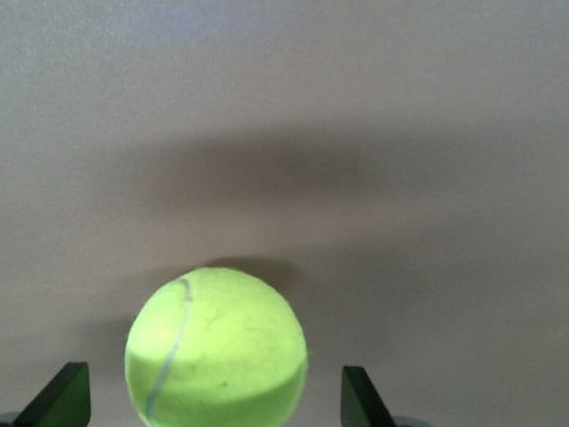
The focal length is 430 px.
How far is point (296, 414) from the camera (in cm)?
21.2
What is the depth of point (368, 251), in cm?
19.1
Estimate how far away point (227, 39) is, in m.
0.162
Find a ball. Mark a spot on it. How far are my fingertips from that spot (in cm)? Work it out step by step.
Where the fingertips would meet: pixel (218, 375), depth ≈ 16.4 cm
Ball: pixel (216, 360), depth ≈ 13.9 cm
Ahead = object depth − fingertip depth = 13.9 − 16.4 = -2.5 cm
Right of the fingertips ≈ 0.1 cm
Down from the fingertips ≈ -1.4 cm
Distance = √(ahead² + right² + down²) = √((-2.5)² + 0.1² + (-1.4)²) = 2.9 cm
